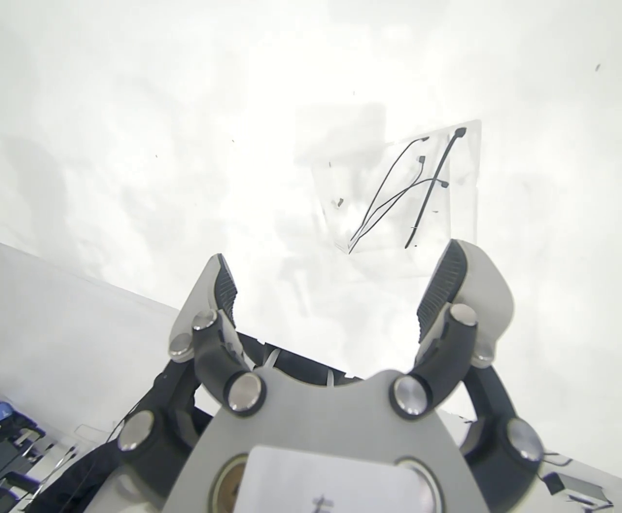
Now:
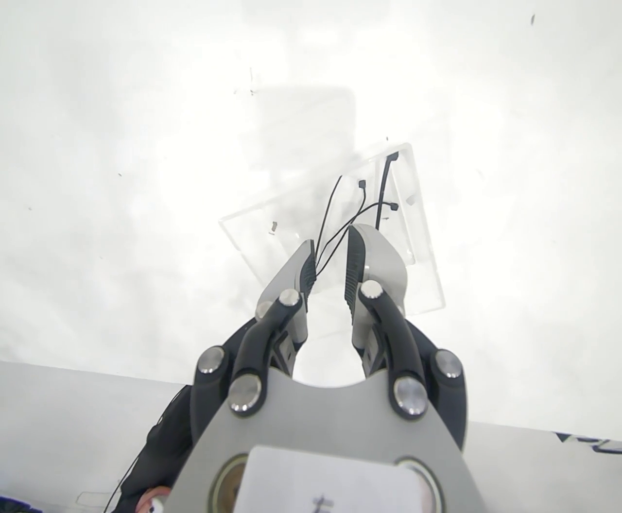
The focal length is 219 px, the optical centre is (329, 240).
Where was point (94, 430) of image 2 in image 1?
[105, 367]
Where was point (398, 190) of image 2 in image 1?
[451, 169]
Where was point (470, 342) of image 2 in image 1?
hidden
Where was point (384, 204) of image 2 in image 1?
[437, 180]
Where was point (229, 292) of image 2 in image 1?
[283, 239]
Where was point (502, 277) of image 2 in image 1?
[529, 266]
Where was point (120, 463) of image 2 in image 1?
[122, 401]
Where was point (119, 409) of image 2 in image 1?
[132, 351]
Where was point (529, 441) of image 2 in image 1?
hidden
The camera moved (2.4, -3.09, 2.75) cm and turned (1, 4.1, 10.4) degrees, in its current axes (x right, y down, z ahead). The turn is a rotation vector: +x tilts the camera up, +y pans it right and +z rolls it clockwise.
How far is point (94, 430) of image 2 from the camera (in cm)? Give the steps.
Match in image 1: (105, 367)
Lens distortion: small
Without the rotation = (105, 367) rotated by (-1, -4.1, -10.4) degrees = (98, 426)
Shift in x = 98 − 94 = 4 px, too small to triangulate
Depth by eye ≈ 167.1 cm
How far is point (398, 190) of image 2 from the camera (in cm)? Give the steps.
Match in image 1: (451, 169)
Lens distortion: small
Without the rotation = (451, 169) rotated by (-1, -4.1, -10.4) degrees = (417, 157)
Shift in y = 157 − 190 = -33 px
Pixels from centre = 157 − 240 = -83 px
Depth = (focal length × move down − pixels from centre × move ahead) ÷ shift = (219 × (-3.09) − (-83) × 2.75) ÷ (-33) = (-676.71 − (-228.25)) ÷ (-33) = -448.46 ÷ (-33) = 13.6 cm
